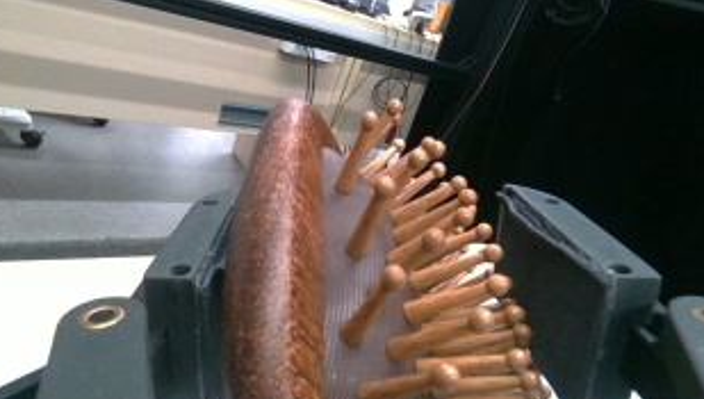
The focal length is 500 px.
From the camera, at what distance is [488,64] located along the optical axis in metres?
1.309

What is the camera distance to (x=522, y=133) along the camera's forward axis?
1.454 metres

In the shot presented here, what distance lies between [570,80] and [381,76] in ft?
1.781

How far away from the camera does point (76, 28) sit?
42.06 inches

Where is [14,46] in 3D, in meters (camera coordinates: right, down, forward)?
(-0.736, -0.334, 1.027)

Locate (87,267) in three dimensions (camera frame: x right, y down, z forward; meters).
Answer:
(-0.182, 0.047, 0.330)

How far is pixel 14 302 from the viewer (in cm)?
28.0

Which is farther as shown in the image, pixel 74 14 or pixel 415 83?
pixel 415 83

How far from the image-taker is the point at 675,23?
114.0 centimetres

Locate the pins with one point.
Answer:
(431, 308)

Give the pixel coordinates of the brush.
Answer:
(279, 299)

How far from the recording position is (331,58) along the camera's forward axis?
143.1 cm

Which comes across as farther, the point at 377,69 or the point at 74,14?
the point at 377,69

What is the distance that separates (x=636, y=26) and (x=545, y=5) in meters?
0.221

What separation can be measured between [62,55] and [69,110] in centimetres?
14.0

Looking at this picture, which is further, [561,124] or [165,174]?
[165,174]

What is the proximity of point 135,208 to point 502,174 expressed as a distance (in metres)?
1.109

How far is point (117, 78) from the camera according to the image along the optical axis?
117.9 cm

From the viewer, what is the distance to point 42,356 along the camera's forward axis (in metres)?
0.251
